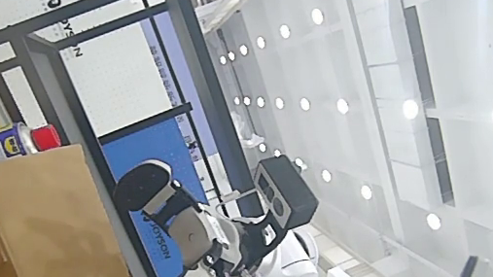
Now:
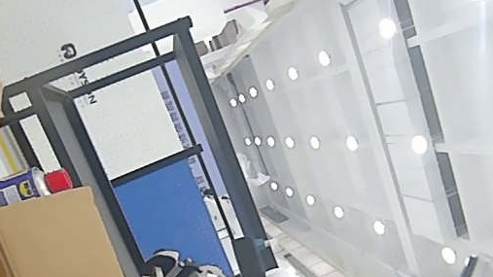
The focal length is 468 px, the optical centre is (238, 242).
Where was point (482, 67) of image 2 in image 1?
[478, 31]
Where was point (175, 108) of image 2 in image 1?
[164, 63]
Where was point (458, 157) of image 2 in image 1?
[448, 123]
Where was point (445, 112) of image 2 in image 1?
[438, 76]
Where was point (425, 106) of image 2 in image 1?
[418, 69]
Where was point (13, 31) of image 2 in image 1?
out of view
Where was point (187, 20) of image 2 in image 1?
out of view
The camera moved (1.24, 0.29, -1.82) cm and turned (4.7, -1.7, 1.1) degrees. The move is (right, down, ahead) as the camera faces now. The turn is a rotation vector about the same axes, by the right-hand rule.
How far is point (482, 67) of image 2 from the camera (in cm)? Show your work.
In image 1: (478, 31)
Lens distortion: too large to triangulate
Depth by eye ≈ 541.4 cm
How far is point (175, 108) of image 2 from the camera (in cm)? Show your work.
In image 1: (164, 63)
Lens distortion: small
With the camera's turn undone = (164, 63) rotated by (-4.7, 1.7, -1.1) degrees = (177, 108)
Disparity in x = 177 - 175 = 2 px, too small to triangulate
Depth by eye ≈ 304.8 cm
